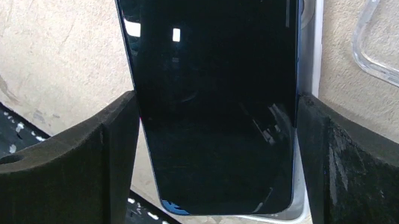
1. Measure the gap from the fingertips to the white-rimmed phone case near (x=313, y=16). (in cm) Tell me briefly.
Looks like 6 cm.
2. Is the blue-edged phone near (x=214, y=60) less than 4.9 cm from the gripper's fingertips? True or false?
True.
